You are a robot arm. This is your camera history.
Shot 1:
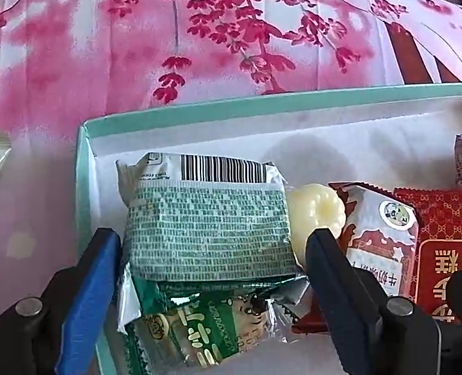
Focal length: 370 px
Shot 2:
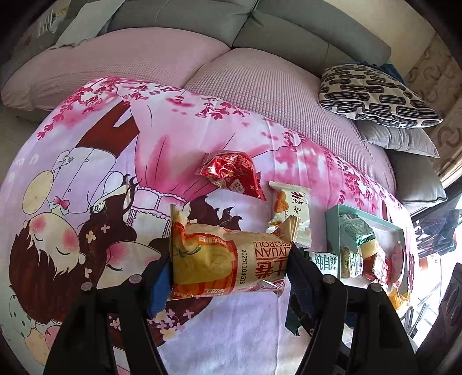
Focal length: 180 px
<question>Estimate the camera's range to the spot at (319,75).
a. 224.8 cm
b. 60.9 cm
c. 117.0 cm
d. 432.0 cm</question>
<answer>b</answer>
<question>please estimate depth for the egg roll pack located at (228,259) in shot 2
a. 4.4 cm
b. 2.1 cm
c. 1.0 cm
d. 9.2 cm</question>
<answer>d</answer>
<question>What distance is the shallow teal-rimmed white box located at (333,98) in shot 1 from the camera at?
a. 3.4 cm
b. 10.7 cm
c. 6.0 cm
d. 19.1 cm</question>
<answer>d</answer>
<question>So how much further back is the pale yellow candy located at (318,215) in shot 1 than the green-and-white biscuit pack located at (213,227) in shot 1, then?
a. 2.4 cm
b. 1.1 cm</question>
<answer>a</answer>
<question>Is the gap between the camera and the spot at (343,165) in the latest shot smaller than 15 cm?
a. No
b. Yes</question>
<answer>a</answer>
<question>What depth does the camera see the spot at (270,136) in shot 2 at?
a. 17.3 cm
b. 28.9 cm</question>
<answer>b</answer>
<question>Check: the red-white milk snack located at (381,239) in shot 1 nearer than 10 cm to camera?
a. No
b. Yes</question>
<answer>a</answer>
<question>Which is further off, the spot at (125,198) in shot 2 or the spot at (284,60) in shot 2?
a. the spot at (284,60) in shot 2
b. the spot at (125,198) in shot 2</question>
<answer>a</answer>
